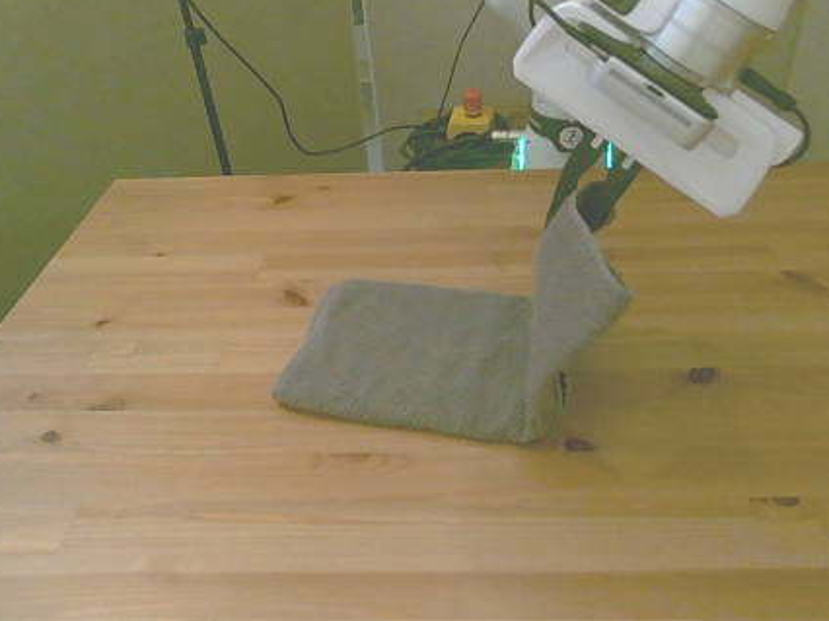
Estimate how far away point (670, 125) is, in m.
0.548
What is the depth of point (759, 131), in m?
0.527
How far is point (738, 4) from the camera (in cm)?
48.3
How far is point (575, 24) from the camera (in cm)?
54.6
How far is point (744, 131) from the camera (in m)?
0.531
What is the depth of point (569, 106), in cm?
57.1
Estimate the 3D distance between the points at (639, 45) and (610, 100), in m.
0.044
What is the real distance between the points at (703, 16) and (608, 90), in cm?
8.8
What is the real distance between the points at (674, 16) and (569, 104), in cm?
10.2
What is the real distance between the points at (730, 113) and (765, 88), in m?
0.029
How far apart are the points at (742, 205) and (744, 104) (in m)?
0.072
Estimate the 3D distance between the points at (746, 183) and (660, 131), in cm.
7.0
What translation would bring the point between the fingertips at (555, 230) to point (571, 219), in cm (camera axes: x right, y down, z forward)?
1.0, -0.9, -2.1
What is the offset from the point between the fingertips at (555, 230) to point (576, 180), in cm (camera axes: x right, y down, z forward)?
1.2, -3.9, -3.4
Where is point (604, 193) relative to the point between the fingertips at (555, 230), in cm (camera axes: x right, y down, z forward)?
3.2, -2.9, -3.8
